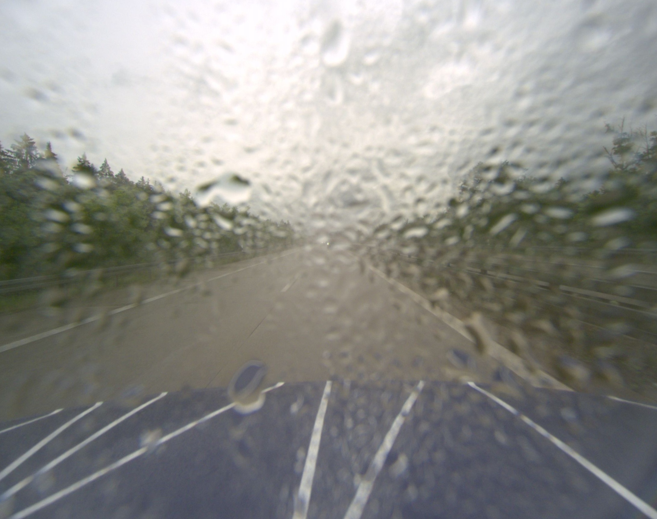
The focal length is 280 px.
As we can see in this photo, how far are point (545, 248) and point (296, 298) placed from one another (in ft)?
69.4

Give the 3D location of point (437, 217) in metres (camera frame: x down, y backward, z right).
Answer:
(-7.27, -46.65, 18.73)

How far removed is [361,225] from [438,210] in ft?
155

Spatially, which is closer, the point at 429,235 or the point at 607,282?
the point at 607,282

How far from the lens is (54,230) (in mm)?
11256

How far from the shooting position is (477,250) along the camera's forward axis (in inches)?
1188

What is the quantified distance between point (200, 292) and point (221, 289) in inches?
27.5

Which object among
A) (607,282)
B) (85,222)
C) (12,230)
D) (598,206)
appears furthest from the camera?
(598,206)

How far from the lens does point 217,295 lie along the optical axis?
8.80m

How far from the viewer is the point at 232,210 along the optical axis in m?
36.2

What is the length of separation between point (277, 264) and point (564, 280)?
15347 millimetres

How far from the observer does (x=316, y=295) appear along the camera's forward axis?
26.6ft

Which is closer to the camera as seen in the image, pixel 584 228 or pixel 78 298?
pixel 78 298

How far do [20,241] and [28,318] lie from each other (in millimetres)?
5879

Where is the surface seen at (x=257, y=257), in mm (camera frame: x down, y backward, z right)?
(-289, -29787, -7645)

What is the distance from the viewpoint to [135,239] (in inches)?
595

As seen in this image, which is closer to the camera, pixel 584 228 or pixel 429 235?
pixel 584 228

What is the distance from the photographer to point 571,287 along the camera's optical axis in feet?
29.7

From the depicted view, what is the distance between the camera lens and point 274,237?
2038 inches

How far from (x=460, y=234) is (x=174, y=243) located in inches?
1425

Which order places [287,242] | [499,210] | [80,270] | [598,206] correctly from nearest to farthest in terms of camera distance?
[80,270]
[598,206]
[499,210]
[287,242]

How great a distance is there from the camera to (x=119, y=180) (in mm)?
57548

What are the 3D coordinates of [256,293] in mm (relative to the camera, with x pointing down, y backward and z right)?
(1076, -9019, -2338)
